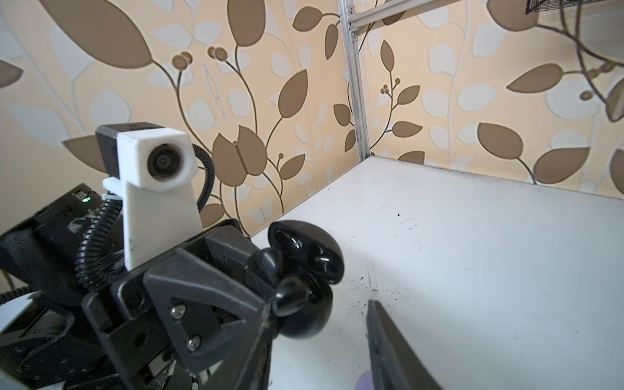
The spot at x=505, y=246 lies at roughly 39.6 centimeters from the camera.
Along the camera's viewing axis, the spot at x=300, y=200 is 76.7 centimeters out.
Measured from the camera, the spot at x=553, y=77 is 44.0 centimeters away.
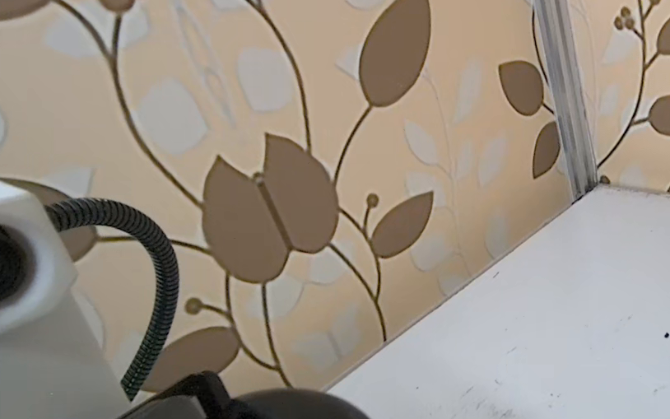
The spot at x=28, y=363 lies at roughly 18.1 centimeters from the camera.
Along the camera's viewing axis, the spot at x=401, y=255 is 73.5 centimeters out.
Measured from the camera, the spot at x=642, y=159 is 74.3 centimeters away.
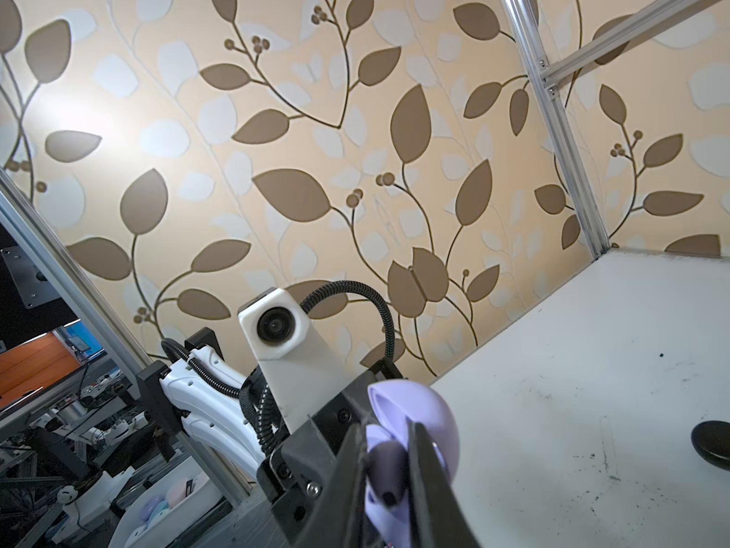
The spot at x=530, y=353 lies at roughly 58.2 centimeters from the camera.
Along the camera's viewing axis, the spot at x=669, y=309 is 48.6 centimeters out.
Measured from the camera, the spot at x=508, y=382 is 55.3 centimeters away.
